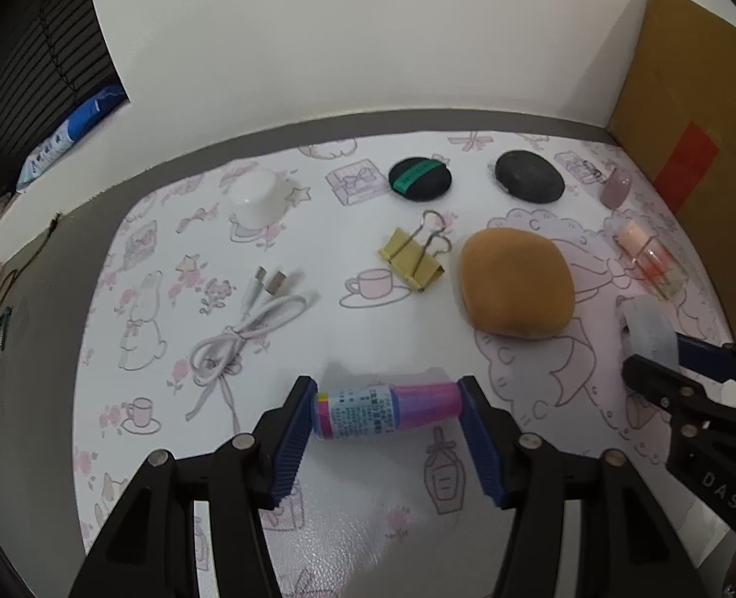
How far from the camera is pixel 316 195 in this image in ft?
0.634

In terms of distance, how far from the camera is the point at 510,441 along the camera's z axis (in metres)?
0.072

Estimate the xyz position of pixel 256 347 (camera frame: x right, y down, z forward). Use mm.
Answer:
(-57, 24, 146)

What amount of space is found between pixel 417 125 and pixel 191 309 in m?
0.224

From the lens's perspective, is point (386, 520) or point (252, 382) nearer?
point (386, 520)

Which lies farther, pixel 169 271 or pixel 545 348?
pixel 169 271

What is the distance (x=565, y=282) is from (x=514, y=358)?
0.152ft

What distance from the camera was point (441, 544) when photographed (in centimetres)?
9.6

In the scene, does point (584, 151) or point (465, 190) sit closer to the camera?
point (465, 190)

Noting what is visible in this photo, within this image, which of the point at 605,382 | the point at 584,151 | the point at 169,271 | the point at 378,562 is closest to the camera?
the point at 378,562

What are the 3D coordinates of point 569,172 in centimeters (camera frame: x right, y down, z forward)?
(16.3, -10.5, 19.5)

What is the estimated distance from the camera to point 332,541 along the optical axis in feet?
0.329

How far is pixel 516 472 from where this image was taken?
0.063 m

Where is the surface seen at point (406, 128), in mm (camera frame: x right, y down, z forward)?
(30, -144, 227)

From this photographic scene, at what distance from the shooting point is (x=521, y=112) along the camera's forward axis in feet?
0.798

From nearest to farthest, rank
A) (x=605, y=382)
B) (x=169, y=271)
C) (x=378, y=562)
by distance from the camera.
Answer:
(x=378, y=562) < (x=605, y=382) < (x=169, y=271)

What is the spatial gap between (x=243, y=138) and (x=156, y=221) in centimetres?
11.2

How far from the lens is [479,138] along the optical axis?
217 mm

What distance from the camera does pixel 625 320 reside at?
0.433ft

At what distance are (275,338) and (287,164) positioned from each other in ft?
0.461

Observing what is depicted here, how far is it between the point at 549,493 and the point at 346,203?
181 mm

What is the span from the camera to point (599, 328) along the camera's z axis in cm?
13.3

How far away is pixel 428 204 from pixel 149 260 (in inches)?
7.95
